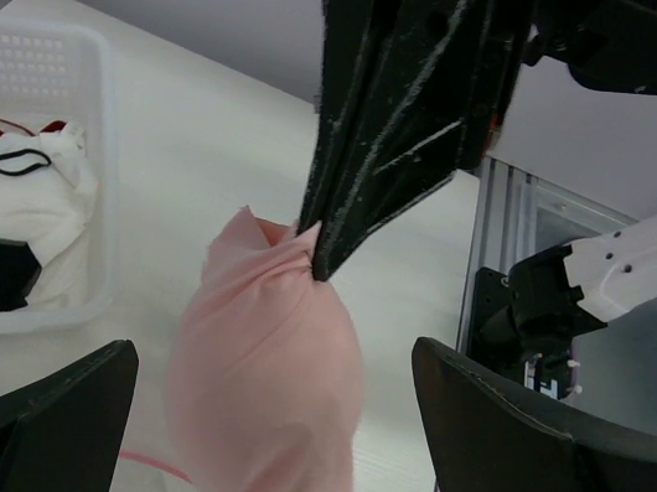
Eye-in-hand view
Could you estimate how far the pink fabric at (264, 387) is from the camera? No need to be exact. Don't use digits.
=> sixteen centimetres
